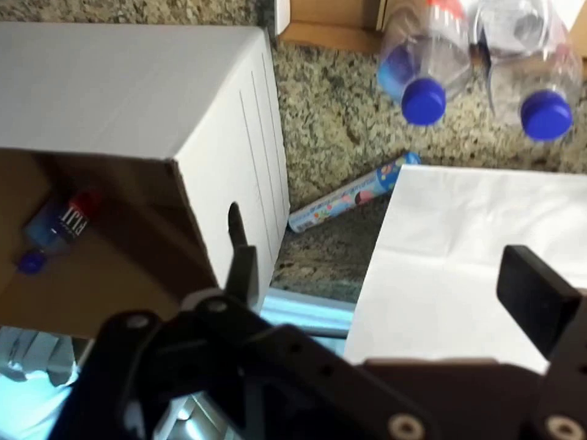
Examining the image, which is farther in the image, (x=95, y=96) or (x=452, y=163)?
(x=452, y=163)

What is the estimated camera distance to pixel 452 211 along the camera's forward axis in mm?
496

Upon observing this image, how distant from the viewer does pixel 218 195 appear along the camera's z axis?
41.8cm

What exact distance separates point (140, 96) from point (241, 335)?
1.152 feet

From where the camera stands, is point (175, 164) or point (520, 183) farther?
point (520, 183)

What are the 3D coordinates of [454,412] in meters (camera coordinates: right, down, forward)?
(0.030, 0.036, 0.082)

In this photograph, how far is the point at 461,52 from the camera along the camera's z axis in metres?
0.331

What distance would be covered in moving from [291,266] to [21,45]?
0.427 m

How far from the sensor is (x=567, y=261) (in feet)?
1.388

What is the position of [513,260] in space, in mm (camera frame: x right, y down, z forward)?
(74, 13, 150)

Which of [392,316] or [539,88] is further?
[392,316]

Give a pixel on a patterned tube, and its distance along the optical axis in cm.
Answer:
(354, 195), 62.3 cm

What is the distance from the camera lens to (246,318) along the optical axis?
11.0 cm

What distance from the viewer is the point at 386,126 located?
0.571 meters

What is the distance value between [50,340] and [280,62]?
6.483ft

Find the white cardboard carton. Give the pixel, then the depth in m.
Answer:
(87, 85), 0.424 m

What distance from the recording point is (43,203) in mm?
727

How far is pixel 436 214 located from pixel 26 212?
603 mm

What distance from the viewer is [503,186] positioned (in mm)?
506
